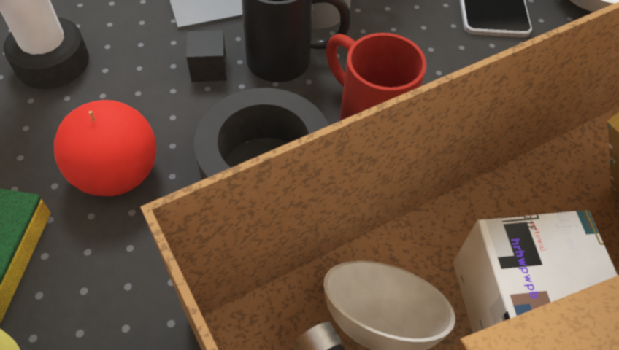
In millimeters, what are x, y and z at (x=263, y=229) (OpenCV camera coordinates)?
(-30, 36, 375)

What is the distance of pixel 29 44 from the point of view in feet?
1.721

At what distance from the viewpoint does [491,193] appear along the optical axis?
505 mm

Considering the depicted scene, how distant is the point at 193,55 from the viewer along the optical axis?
541 mm

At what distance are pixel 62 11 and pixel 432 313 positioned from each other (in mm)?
494

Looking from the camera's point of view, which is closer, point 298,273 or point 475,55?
point 298,273

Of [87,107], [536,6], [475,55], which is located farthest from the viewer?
[536,6]

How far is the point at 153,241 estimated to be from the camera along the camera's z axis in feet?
1.545

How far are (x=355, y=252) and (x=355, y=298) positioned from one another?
0.142 ft

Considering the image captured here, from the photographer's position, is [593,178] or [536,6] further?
[536,6]

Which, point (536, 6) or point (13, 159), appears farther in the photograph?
point (536, 6)

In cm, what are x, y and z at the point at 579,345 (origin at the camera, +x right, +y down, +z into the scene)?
(14.6, 9.3, 31.1)

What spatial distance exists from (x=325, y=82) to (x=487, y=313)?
0.280 m

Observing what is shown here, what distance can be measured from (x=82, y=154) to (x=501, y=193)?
350mm

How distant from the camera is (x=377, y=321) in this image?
42.4cm

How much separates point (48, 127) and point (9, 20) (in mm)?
99

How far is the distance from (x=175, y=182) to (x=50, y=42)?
7.10 inches

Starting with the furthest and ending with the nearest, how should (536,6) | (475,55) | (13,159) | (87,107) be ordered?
(536,6)
(475,55)
(13,159)
(87,107)

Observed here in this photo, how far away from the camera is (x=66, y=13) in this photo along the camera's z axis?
617 mm

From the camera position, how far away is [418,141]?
394 mm

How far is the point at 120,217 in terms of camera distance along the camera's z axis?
0.482m

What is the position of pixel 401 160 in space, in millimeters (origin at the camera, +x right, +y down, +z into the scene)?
(64, -10, 403)

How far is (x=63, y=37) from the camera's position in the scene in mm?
546
